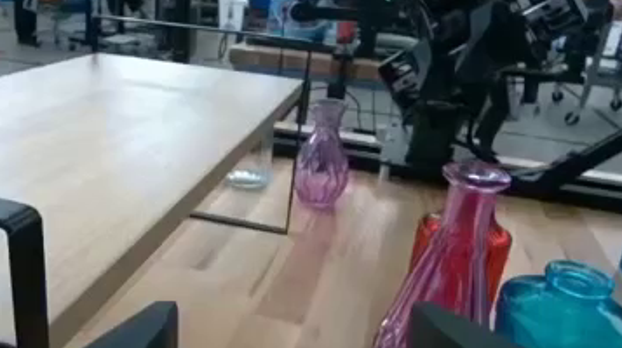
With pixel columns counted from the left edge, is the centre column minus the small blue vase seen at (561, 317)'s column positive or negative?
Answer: Negative
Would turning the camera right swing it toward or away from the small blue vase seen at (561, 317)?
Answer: Toward
